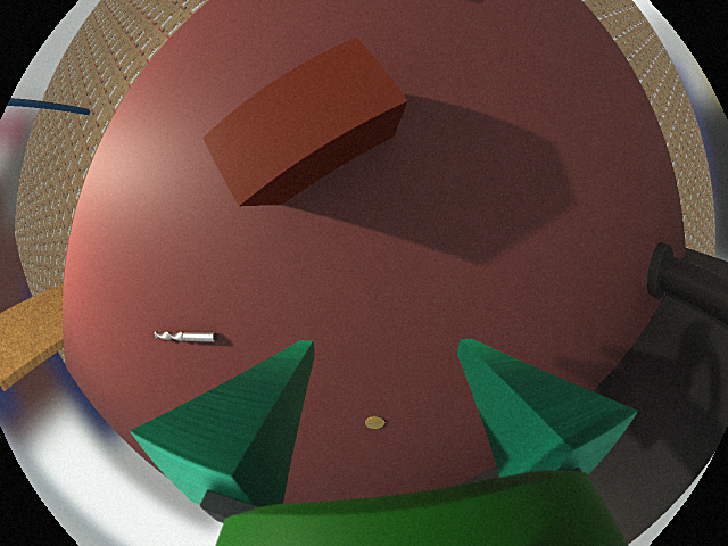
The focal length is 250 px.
Between the coin seen at 374,422 and the block seen at 306,125, the object deeper in the scene is the coin.
Measured in 3D, the distance from the point at 178,68 to the block seen at 306,125 is 0.23 meters.
In camera coordinates, the point at 531,192 has a depth of 0.18 meters.
Of the point at 165,254 and the point at 456,97, the camera is farther from the point at 165,254.
